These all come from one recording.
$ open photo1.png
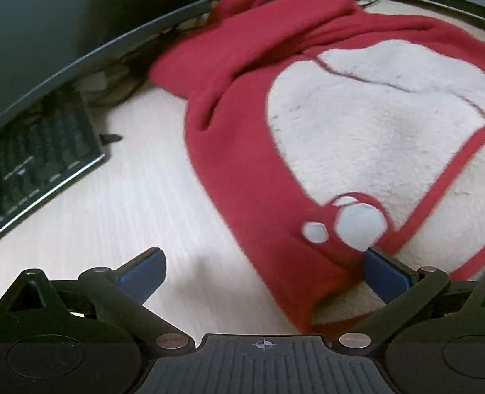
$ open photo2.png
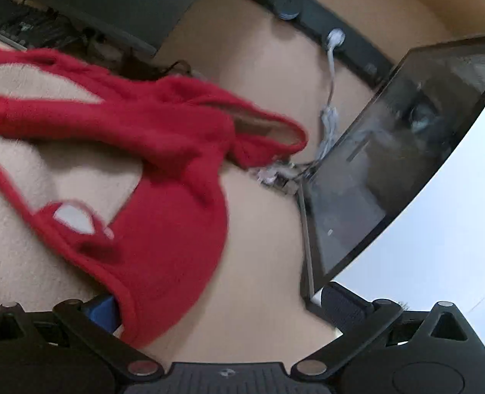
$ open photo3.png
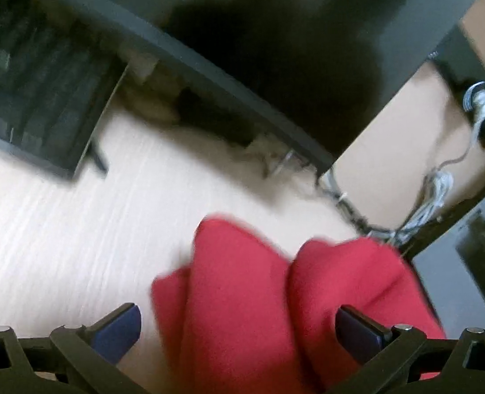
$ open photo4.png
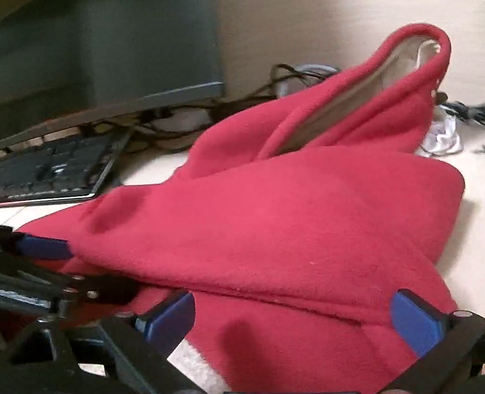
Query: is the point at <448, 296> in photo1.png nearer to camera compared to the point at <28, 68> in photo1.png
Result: yes
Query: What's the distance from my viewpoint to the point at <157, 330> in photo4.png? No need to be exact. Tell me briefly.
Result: Approximately 95 mm.
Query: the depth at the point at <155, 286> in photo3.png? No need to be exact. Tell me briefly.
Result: About 186 mm from the camera.
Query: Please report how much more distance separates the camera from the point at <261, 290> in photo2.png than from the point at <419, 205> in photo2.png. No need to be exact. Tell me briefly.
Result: Around 112 mm, I think.
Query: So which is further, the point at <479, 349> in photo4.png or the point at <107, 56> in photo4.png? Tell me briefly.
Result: The point at <107, 56> in photo4.png is the farther one.
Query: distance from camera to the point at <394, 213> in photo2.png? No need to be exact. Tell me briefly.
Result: I'd say 252 mm.
